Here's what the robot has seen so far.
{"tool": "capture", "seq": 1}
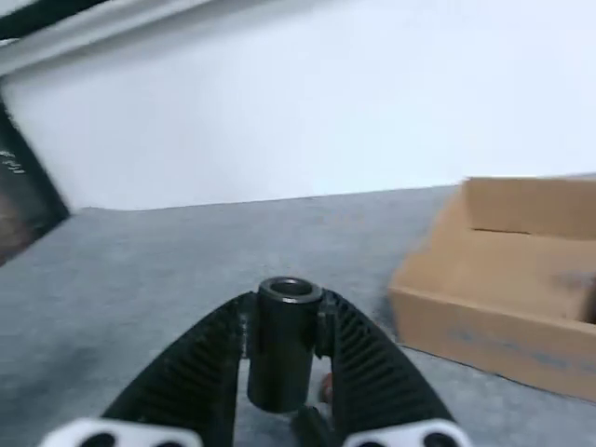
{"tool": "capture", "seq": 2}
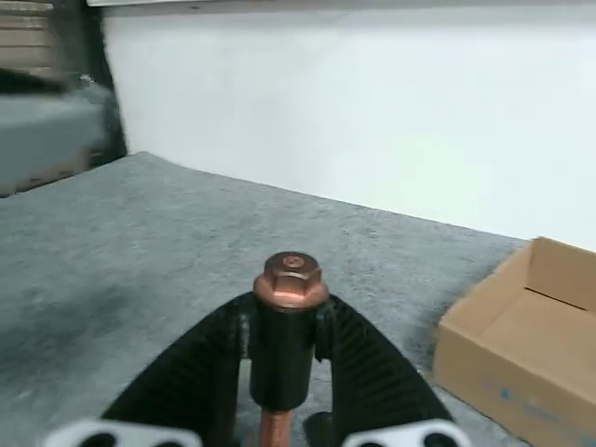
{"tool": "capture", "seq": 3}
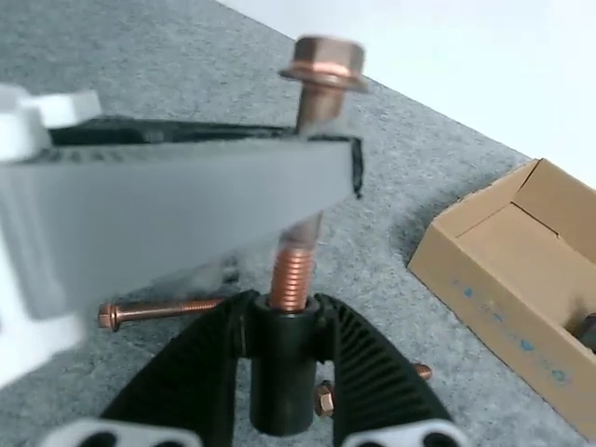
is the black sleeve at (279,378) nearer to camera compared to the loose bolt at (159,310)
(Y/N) Y
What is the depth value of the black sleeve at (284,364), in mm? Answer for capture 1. about 121 millimetres
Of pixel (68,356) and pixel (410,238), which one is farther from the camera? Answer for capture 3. pixel (410,238)
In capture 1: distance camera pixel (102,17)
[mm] about 487 millimetres
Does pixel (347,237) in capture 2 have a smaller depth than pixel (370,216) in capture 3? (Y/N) N
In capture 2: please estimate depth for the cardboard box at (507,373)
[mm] about 233 millimetres
